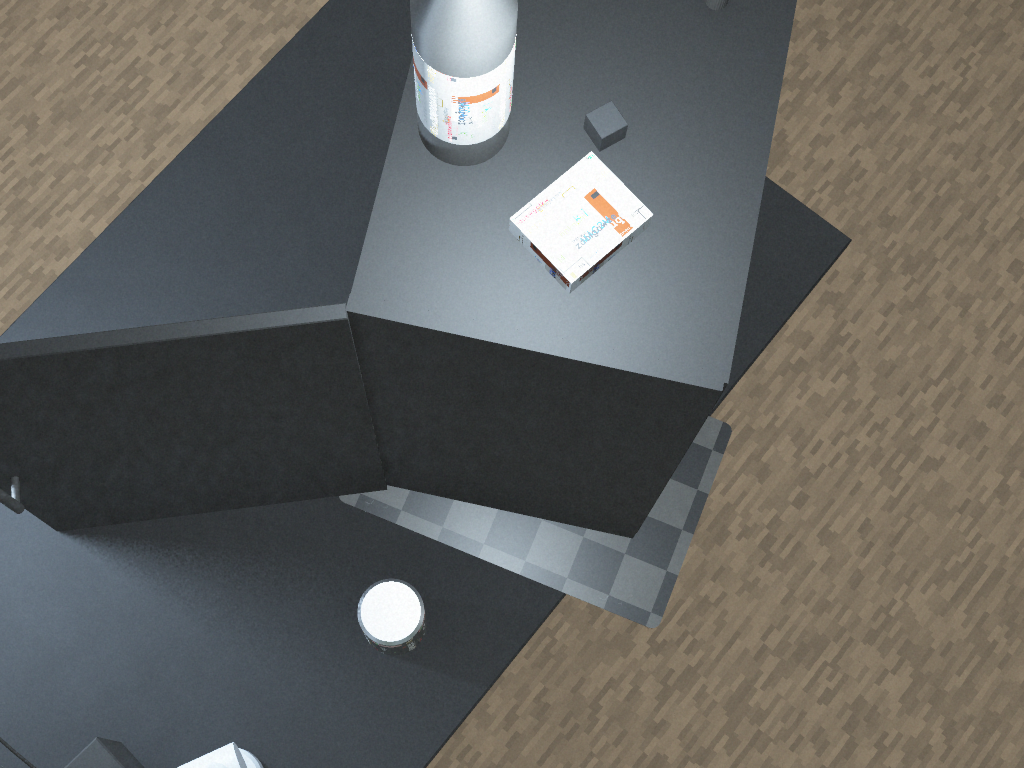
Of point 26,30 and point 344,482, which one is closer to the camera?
point 344,482

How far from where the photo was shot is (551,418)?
4.394 feet

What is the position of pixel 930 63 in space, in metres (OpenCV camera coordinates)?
(0.850, -0.651, 2.999)

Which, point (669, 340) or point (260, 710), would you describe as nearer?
point (669, 340)

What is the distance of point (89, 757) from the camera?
156.3cm

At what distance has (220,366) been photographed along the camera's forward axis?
4.058ft

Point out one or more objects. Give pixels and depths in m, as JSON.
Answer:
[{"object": "box", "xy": [580, 222], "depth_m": 1.167}]

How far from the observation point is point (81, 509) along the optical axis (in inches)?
65.24

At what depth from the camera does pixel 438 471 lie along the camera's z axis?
5.404 ft

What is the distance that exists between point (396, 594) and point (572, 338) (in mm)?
567

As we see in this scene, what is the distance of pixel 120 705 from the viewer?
169.8cm

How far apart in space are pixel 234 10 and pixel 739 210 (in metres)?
2.025

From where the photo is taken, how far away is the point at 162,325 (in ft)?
3.804

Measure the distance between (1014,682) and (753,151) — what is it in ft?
5.760

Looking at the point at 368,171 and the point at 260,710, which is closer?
the point at 260,710

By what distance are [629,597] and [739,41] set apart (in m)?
0.742

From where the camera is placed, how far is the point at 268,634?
1.726 meters

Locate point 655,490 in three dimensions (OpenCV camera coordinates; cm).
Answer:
(14.7, 10.9, 151.6)
